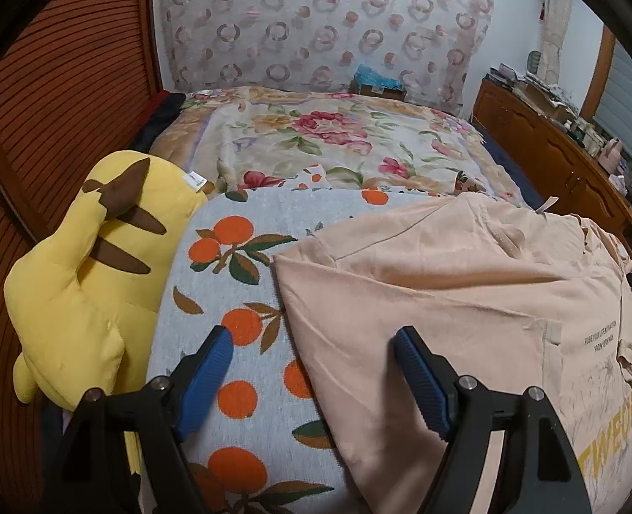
### closest to cam between point (369,182) and point (475,101)?
point (369,182)

### Do you think point (365,144) or point (290,213) is closer to the camera?
point (290,213)

### Please compare point (157,166) and point (111,325) and say which is nearer to the camera.
point (111,325)

